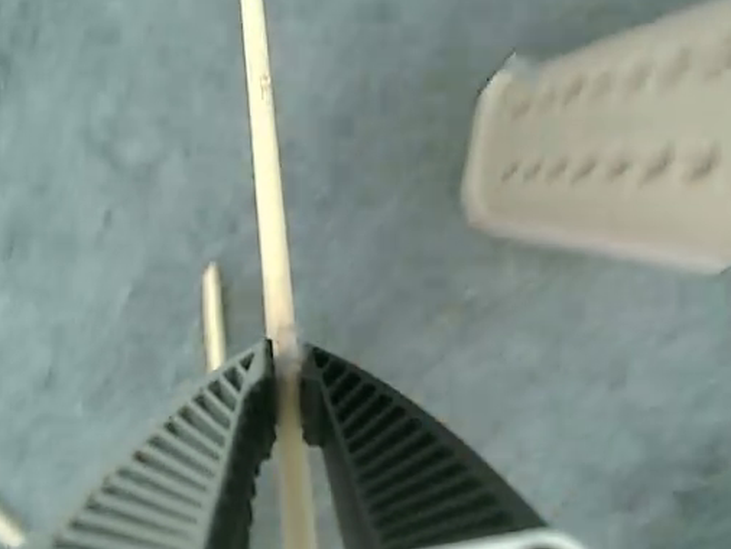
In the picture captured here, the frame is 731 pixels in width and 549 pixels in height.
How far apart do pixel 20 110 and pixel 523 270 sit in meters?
0.213

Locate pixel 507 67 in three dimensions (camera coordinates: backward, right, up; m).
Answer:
(-0.278, 0.060, 0.088)

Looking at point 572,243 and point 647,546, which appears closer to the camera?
point 572,243

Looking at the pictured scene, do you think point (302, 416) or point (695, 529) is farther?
point (695, 529)

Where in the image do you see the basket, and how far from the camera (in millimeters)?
(649, 168), 181 millimeters

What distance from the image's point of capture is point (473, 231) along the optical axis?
11.21 inches

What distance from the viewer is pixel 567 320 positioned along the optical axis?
302mm

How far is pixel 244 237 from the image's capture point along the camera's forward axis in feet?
0.846

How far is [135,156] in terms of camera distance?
0.796ft

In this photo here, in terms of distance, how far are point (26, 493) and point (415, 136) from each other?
209 millimetres

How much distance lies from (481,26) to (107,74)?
153 mm

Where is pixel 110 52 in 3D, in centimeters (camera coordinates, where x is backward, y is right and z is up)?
(-23.6, -9.5, 8.2)

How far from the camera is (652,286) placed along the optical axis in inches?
12.30

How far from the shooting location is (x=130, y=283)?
0.248 meters

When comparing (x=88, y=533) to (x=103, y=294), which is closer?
(x=88, y=533)

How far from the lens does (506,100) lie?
10.49 inches

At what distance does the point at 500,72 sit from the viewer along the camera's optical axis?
0.908ft

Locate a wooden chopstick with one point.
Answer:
[266,140]

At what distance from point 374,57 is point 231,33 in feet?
0.191
